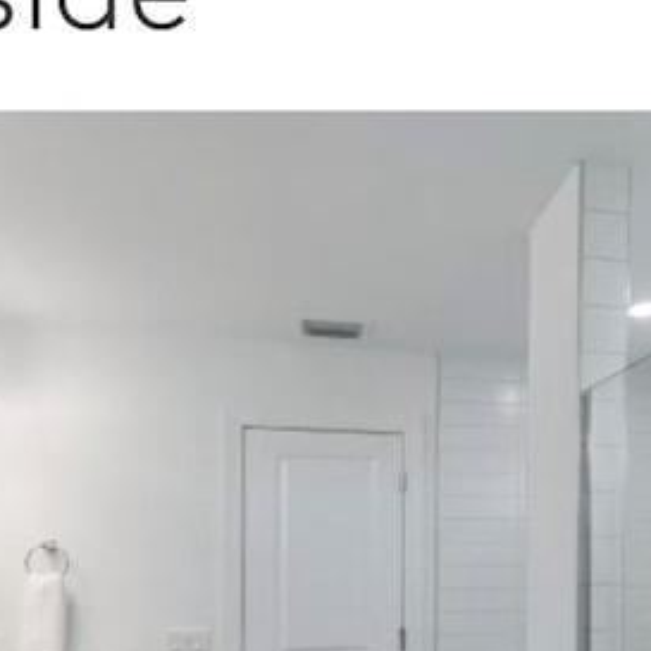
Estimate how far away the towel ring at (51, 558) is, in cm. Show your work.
Edge pixels: (22, 559), (71, 559)
Real size: about 19.3 cm
Size in pixels = 71 - 22 = 49 px
Focal length: about 790 px
Depth = focal length * real size / size in pixels = 790 * 19.3 / 49 = 311.2 cm
